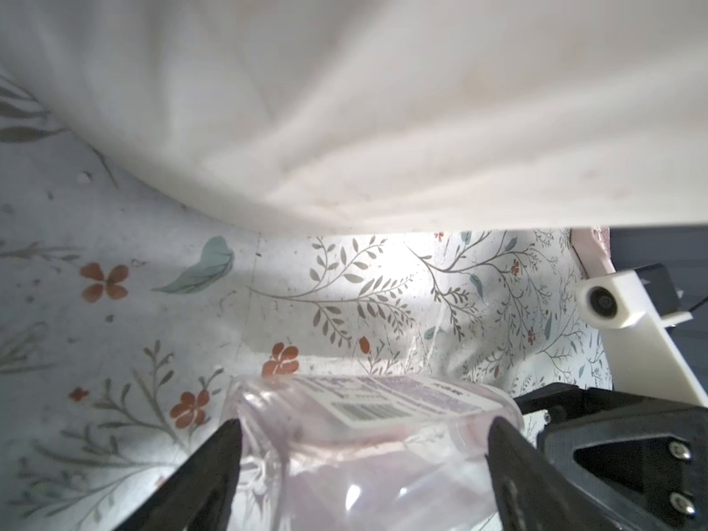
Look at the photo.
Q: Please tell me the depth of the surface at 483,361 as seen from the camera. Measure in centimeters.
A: 24.2 centimeters
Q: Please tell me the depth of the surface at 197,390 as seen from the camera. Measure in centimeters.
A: 11.2 centimeters
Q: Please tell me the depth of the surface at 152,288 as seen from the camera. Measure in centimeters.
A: 10.3 centimeters
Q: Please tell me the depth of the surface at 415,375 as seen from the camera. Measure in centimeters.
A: 18.7 centimeters
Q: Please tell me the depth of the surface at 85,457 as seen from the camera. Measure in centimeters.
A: 9.2 centimeters
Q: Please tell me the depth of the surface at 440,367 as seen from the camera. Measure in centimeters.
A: 20.5 centimeters
